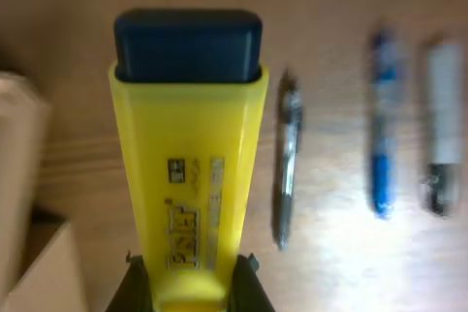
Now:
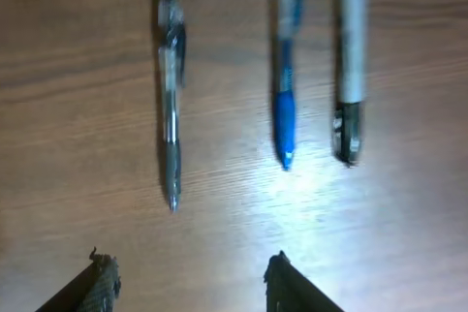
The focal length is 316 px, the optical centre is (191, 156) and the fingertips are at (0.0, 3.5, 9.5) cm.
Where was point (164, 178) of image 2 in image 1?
[276, 222]
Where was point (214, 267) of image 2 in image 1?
[310, 302]
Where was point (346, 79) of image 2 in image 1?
[438, 145]
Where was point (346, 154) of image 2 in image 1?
[436, 206]
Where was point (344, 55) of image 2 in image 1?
[436, 126]
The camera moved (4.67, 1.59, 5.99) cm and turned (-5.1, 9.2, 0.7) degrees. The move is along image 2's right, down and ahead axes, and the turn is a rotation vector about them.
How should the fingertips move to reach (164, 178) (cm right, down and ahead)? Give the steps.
In image 1: (276, 222)
Lens distortion: small
Corrected for the turn = (276, 222) rotated by (5.1, -9.2, -0.7) degrees = (223, 191)
Parallax in x = 223 - 164 = 59 px
Pixels from centre = 223 - 191 = 32 px
Depth = (focal length * move right - pixels from centre * move ahead) / parallax = (316 * 4.67 - 32 * 5.99) / 59 = (1475.72 - 191.68) / 59 = 1284.04 / 59 = 21.8 cm
Right of the camera = (x - centre x) * depth / focal length = (164 - 191) * 21.8 / 316 = -1.9 cm
Down from the camera = (y - centre y) * depth / focal length = (178 - 156) * 21.8 / 316 = 1.5 cm
From the fingertips = (right, down, depth) - fingertips = (-1.9, 1.5, 21.8) - (0.0, 3.5, 9.5) = (-1.9, -2.0, 12.3) cm
If I closed now, would that point be between the fingertips? no
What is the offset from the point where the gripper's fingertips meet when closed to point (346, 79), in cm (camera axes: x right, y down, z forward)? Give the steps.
In image 1: (438, 145)
Lens distortion: small
Corrected for the turn = (438, 145) rotated by (5.1, -9.2, -0.7) degrees = (366, 117)
Parallax in y = 117 - 79 = 38 px
Pixels from centre = 117 - 156 = -39 px
Depth = (focal length * move down - pixels from centre * move ahead) / parallax = (316 * 1.59 - (-39) * 5.99) / 38 = (502.44 - (-233.61)) / 38 = 736.05 / 38 = 19.4 cm
Right of the camera = (x - centre x) * depth / focal length = (346 - 191) * 19.4 / 316 = 9.5 cm
Down from the camera = (y - centre y) * depth / focal length = (79 - 156) * 19.4 / 316 = -4.7 cm
From the fingertips = (right, down, depth) - fingertips = (9.5, -4.7, 19.4) - (0.0, 3.5, 9.5) = (9.5, -8.2, 9.9) cm
If I closed now, would that point be between the fingertips? no
